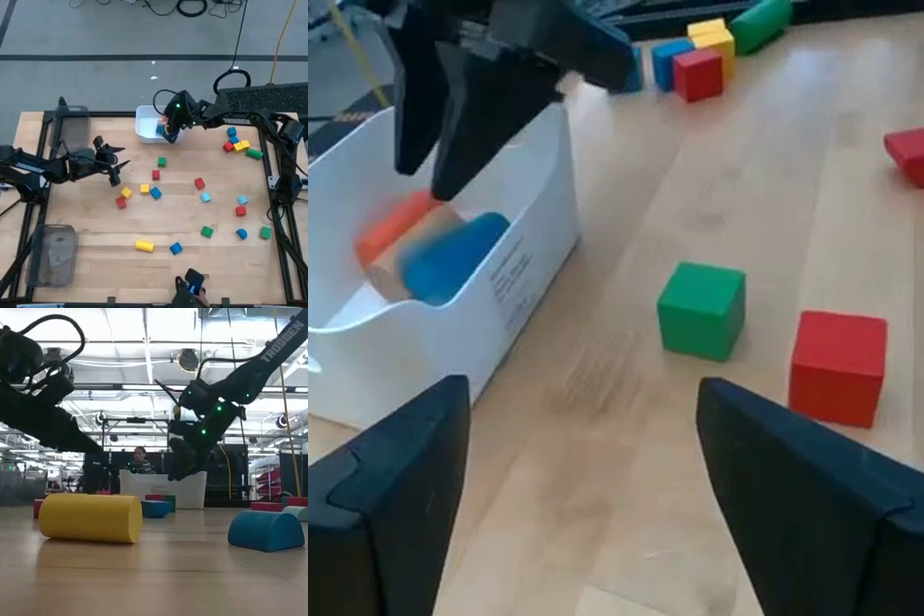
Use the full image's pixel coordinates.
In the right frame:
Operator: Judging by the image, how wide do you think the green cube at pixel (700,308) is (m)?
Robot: About 0.039 m across.
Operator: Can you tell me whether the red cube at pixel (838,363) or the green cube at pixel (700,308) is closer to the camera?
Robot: That's the red cube.
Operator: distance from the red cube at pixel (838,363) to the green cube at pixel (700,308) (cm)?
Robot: Best guess: 5.6 cm.
